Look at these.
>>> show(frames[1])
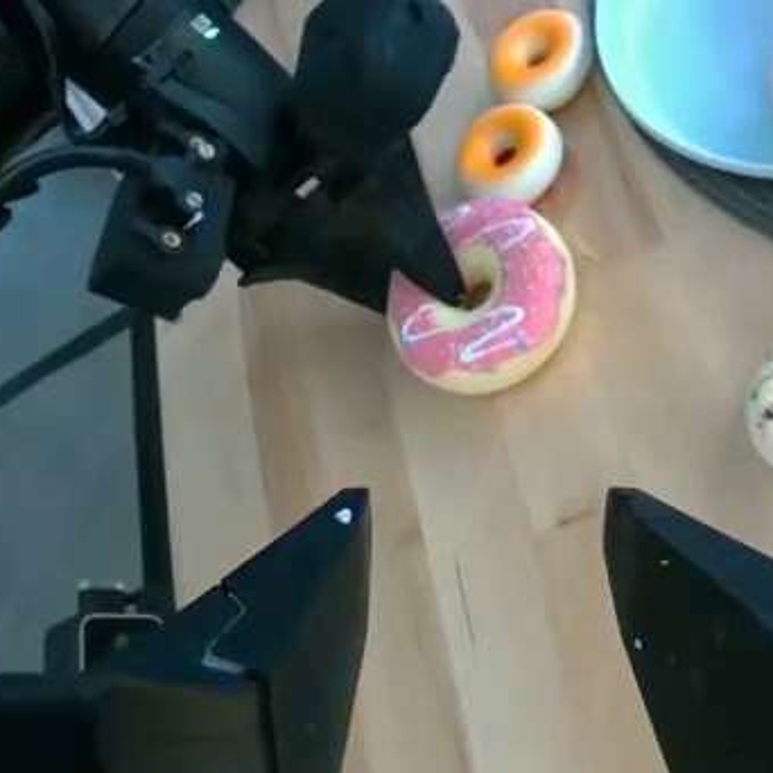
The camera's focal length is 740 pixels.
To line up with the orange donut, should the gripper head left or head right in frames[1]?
right

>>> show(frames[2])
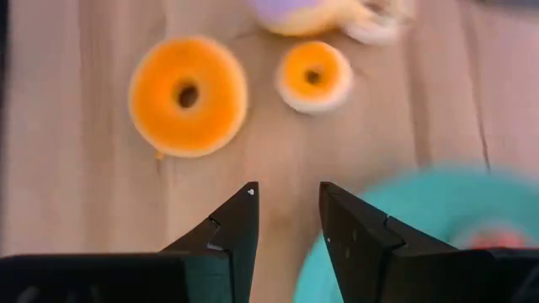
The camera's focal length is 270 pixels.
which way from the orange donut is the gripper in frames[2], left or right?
right

